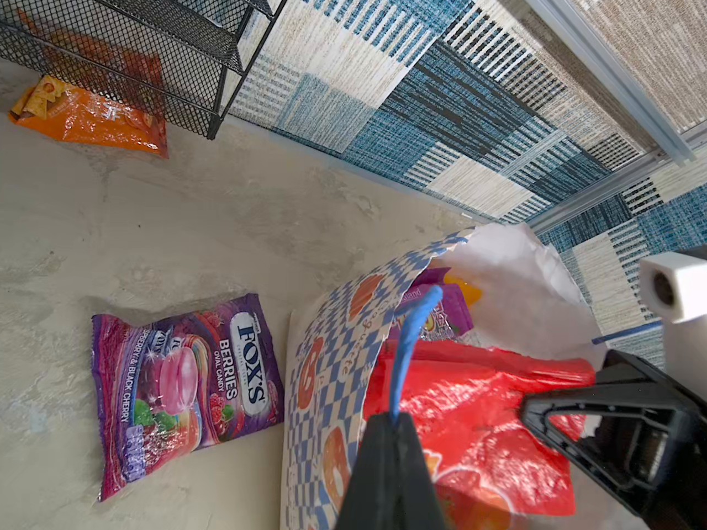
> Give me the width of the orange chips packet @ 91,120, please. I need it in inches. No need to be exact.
The orange chips packet @ 91,120: about 2 inches.
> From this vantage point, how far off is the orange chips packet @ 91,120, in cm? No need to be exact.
Estimated at 40 centimetres.
